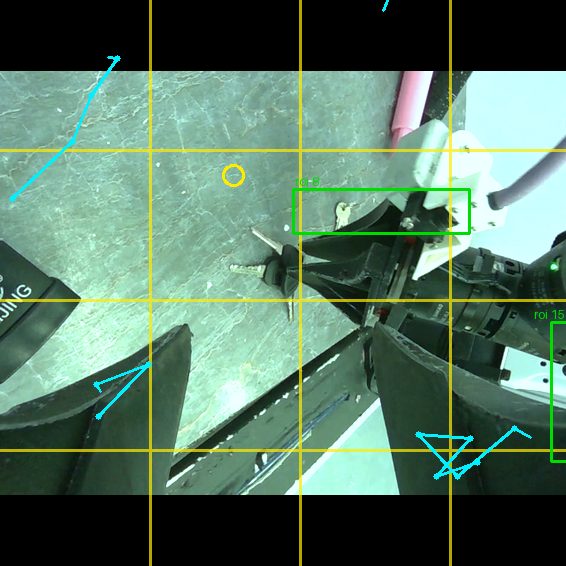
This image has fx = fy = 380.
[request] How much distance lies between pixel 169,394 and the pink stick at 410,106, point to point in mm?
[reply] 451 millimetres
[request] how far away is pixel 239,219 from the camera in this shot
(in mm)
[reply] 315 millimetres
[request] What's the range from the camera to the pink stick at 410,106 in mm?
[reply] 449 millimetres
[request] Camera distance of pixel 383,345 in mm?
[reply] 131 millimetres
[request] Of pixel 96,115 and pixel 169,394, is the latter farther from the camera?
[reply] Nope
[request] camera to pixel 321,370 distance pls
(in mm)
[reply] 432 millimetres
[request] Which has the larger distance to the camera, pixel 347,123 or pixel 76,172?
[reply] Pixel 347,123
